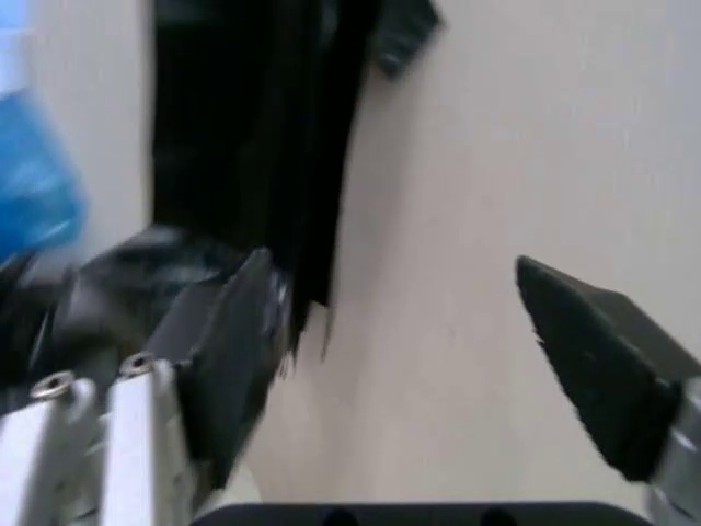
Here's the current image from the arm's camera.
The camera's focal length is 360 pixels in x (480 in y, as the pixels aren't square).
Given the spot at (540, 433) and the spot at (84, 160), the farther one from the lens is the spot at (84, 160).
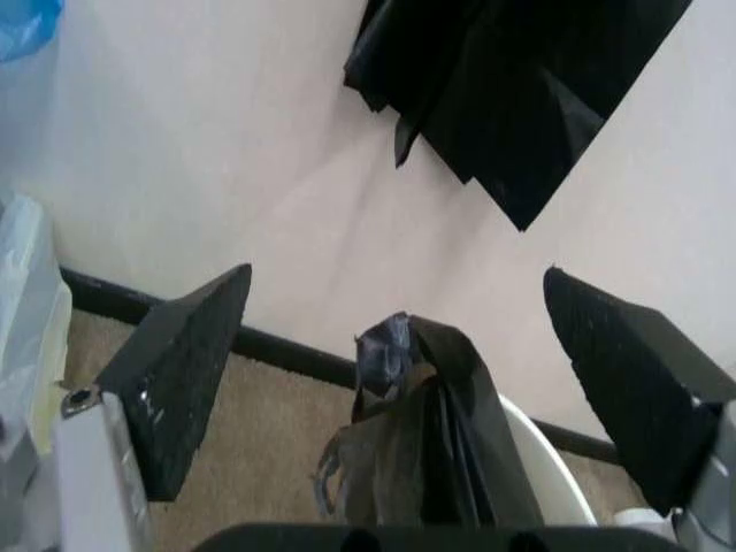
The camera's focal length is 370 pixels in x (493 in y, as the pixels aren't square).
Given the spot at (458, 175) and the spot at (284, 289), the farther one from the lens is the spot at (284, 289).
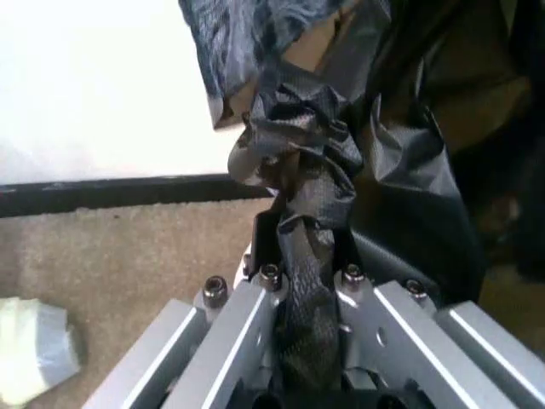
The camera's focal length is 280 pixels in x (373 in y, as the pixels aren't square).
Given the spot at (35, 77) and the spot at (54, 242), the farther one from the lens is the spot at (54, 242).
